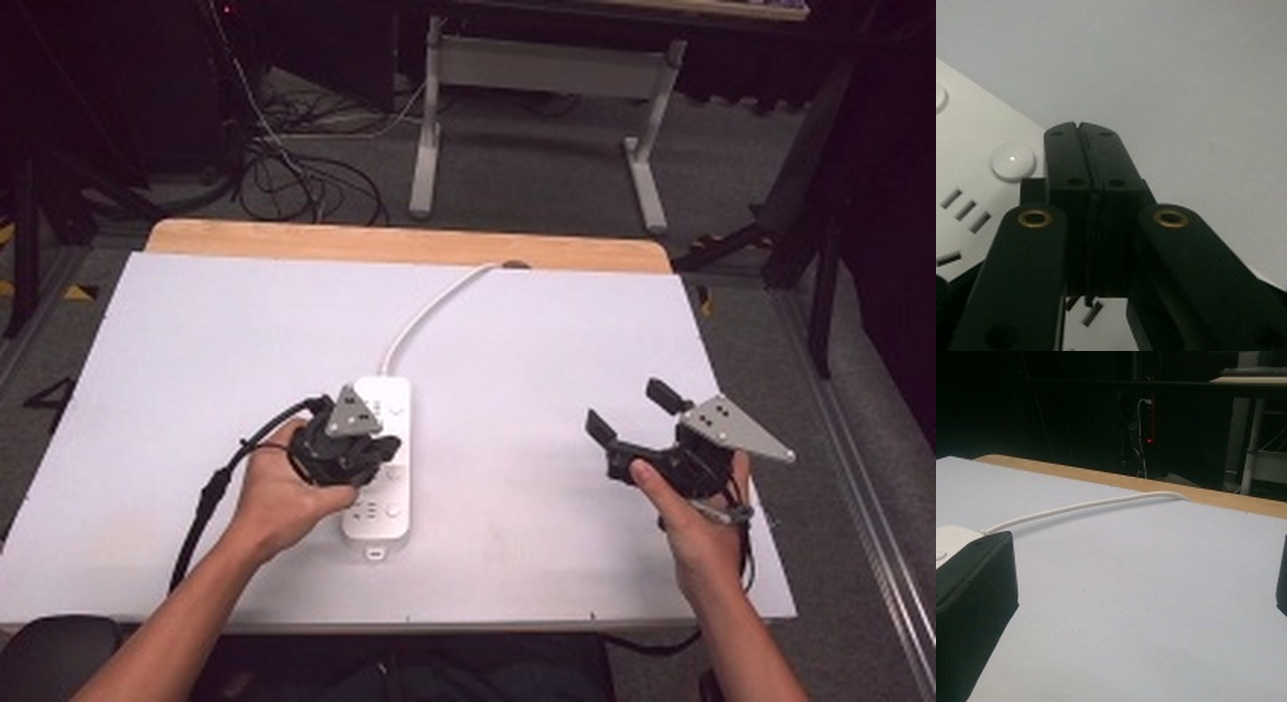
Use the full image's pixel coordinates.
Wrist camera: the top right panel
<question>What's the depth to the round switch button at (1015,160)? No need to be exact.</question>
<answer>Roughly 0.13m</answer>
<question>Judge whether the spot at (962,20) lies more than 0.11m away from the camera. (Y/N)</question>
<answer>Y</answer>
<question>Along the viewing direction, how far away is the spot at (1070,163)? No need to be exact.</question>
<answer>Roughly 0.10m</answer>
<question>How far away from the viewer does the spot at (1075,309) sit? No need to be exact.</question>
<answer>Roughly 0.10m</answer>
